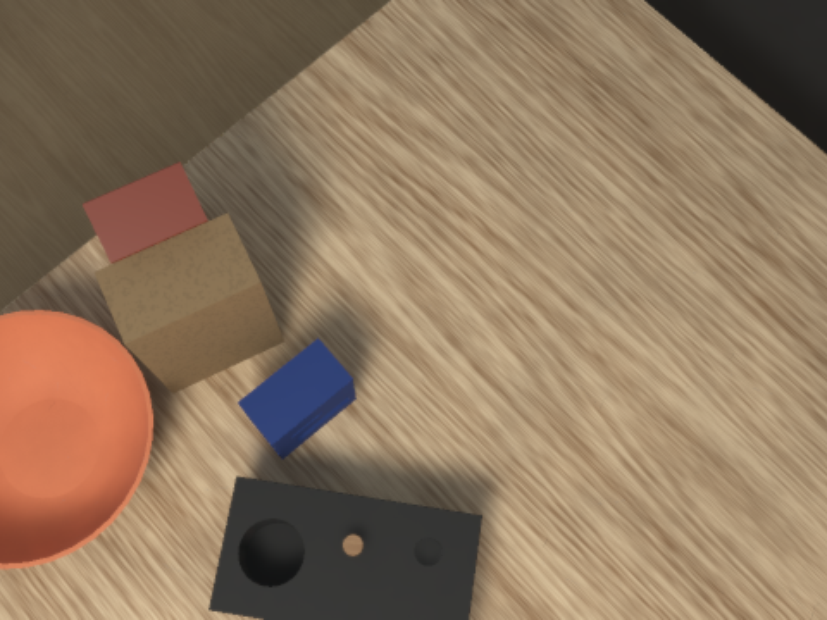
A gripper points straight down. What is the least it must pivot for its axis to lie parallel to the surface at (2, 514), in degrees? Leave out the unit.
50
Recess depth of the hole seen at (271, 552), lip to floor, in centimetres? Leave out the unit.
3
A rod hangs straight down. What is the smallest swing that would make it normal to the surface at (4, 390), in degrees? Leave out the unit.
39
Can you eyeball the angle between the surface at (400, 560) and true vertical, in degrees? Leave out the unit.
90
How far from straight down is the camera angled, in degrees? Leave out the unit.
18
